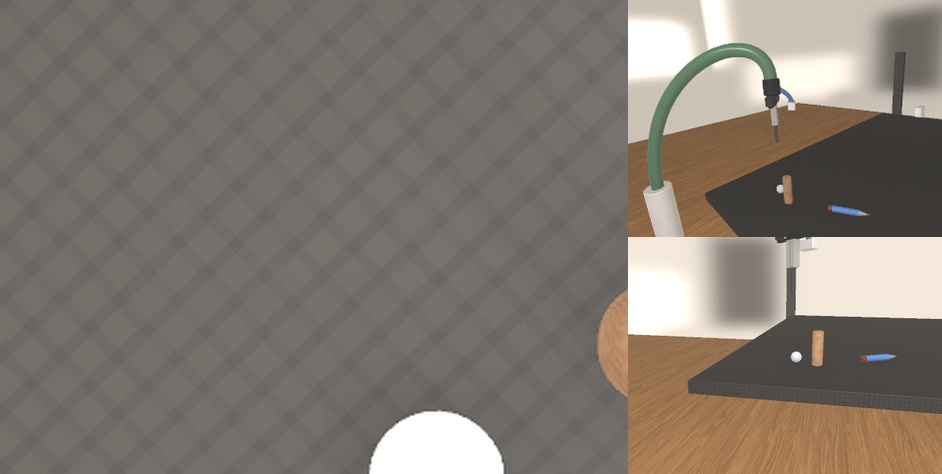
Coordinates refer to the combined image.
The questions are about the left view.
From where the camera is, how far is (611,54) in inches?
11.00

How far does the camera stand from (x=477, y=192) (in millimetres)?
279

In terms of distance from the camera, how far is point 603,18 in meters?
0.28

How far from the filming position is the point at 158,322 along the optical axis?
0.916 ft

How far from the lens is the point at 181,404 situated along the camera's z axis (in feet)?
0.92

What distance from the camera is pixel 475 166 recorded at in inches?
11.00
